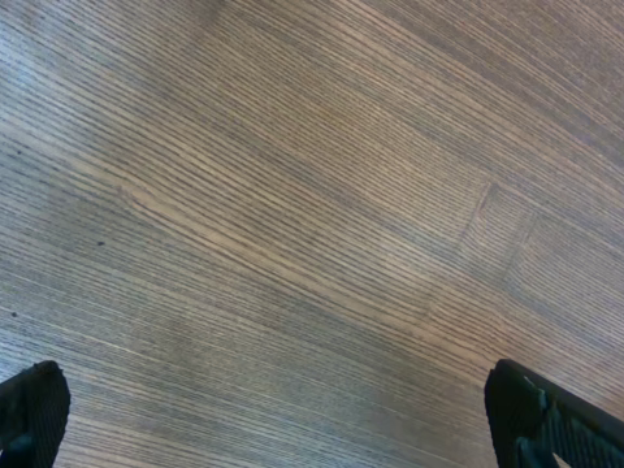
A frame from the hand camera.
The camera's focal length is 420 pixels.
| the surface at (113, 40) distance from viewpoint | 172 mm |
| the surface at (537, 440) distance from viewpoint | 81 mm |
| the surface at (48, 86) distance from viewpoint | 166 mm |
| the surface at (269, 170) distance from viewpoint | 198 mm |
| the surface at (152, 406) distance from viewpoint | 189 mm |
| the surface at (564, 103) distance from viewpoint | 247 mm |
